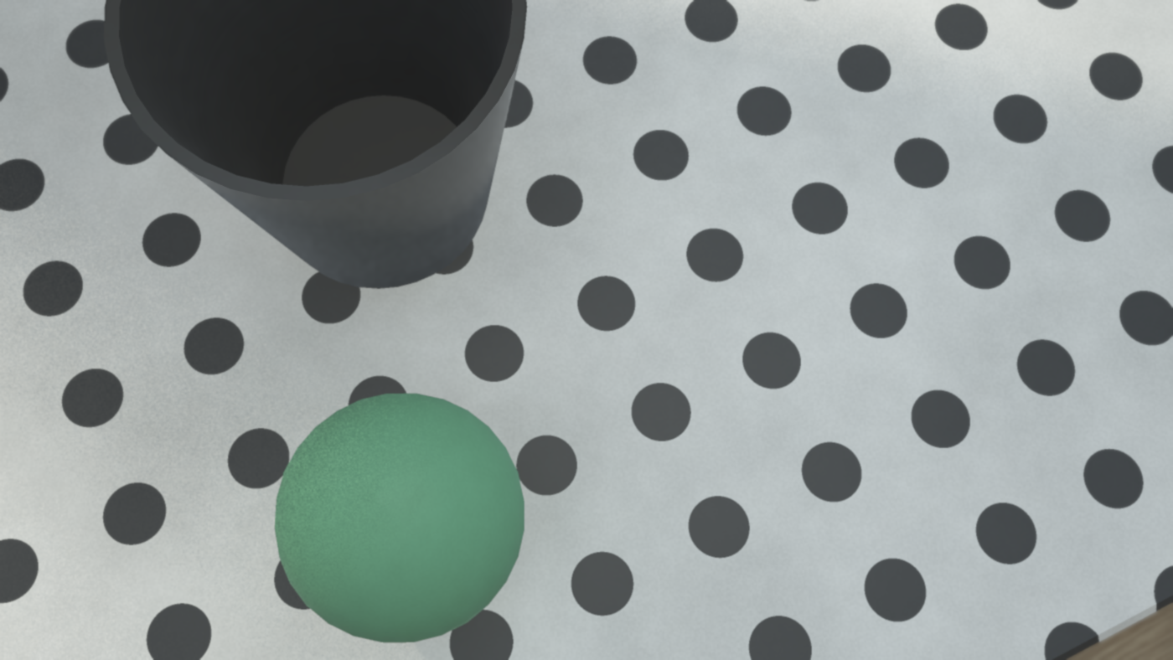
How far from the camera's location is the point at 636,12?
328 millimetres

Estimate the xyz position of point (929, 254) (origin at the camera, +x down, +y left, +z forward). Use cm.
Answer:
(-2.1, -9.5, 30.9)

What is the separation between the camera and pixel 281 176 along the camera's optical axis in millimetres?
304

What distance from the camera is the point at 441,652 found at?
27.5 centimetres

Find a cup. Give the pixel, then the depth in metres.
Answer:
[330, 117], 0.311 metres

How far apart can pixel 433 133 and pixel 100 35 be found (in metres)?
0.103

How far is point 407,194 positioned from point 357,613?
0.088 m

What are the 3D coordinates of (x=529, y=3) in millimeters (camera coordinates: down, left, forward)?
(-96, 17, 328)

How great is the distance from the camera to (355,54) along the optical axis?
29.7cm

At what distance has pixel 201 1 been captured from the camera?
0.251m

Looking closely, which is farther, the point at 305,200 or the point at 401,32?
the point at 401,32

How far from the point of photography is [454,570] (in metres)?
0.233

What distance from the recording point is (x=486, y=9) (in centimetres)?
25.2

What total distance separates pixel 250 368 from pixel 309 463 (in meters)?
0.066

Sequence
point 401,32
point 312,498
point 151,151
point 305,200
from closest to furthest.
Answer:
1. point 305,200
2. point 312,498
3. point 401,32
4. point 151,151

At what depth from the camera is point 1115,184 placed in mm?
317

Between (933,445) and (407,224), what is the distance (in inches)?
5.90

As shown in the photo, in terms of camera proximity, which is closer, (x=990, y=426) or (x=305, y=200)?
(x=305, y=200)
